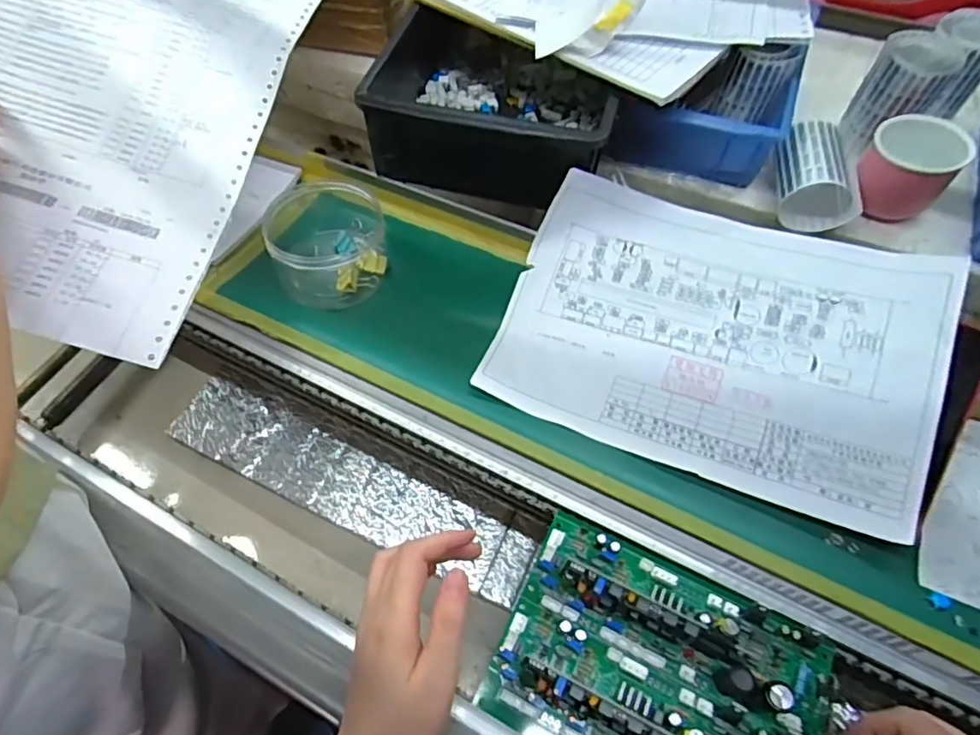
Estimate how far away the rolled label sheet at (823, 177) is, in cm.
45.3
